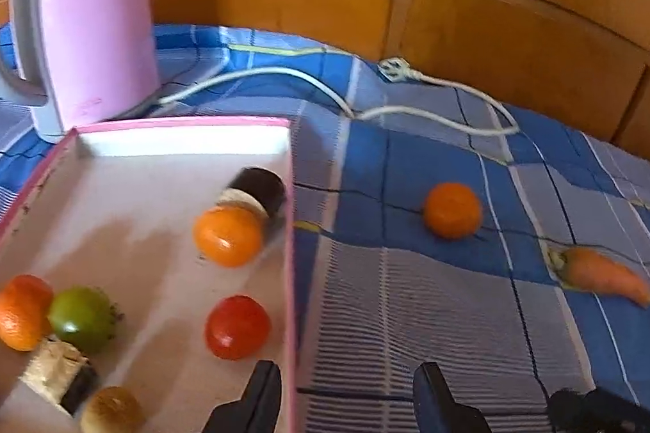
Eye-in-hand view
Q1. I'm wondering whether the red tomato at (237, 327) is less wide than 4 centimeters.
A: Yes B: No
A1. A

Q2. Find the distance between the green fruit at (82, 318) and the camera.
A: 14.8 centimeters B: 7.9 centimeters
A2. A

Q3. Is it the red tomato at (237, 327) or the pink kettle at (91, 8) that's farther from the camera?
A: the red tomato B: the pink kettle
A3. B

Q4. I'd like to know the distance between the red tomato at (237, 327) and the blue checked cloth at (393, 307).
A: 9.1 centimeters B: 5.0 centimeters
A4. A

